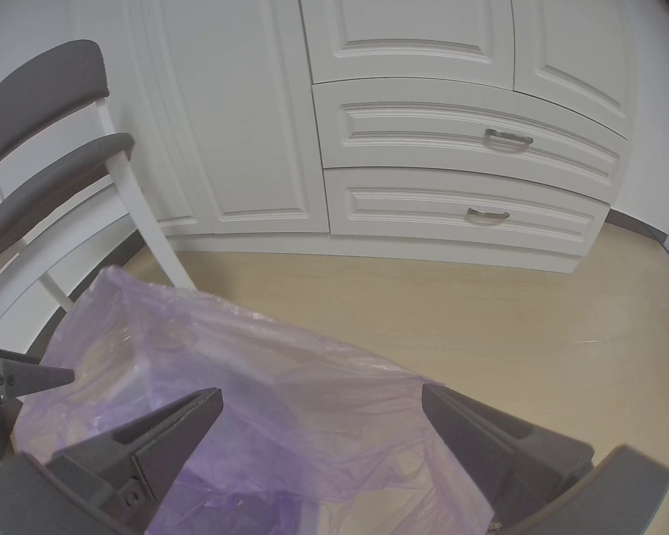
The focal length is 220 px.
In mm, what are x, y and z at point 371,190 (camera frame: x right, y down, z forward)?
(89, -181, 499)

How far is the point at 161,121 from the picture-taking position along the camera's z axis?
0.429 metres

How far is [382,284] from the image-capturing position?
55.0 centimetres

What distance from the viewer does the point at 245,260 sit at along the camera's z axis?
68.4cm

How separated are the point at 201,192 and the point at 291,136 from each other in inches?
13.29

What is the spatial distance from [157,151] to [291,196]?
0.452 meters

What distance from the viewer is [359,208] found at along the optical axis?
1.761ft

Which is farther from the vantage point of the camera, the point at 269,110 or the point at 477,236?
the point at 477,236

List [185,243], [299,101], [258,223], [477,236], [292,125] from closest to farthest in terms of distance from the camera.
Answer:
[299,101], [292,125], [477,236], [258,223], [185,243]

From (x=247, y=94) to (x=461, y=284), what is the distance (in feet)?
2.237

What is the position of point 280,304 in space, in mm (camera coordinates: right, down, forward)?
(-133, 92, 527)

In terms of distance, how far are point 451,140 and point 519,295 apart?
0.420 meters

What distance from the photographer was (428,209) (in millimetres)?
498

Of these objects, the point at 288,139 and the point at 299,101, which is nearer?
the point at 299,101

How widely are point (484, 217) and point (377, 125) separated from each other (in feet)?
1.086

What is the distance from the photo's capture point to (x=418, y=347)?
40.7 centimetres

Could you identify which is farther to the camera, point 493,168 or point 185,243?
point 185,243

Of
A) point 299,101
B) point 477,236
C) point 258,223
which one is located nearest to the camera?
point 299,101

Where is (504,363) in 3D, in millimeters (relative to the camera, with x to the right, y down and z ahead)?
(344, 185, 351)

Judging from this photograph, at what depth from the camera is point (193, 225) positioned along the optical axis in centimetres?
66.6

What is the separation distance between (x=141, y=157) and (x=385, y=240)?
0.809 meters

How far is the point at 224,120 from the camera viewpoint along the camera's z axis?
16.82 inches

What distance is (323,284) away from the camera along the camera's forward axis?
0.568m
